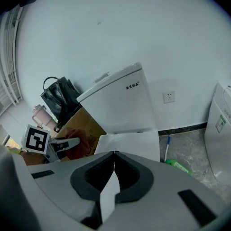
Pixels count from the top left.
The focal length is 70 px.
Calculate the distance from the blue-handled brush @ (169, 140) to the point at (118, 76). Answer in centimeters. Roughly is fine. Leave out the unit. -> 74
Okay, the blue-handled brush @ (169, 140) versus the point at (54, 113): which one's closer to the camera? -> point at (54, 113)
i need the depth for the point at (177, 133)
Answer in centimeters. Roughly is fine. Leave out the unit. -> 55
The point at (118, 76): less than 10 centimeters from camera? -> no
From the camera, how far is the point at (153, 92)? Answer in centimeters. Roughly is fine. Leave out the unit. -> 41
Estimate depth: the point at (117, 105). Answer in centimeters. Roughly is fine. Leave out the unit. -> 30
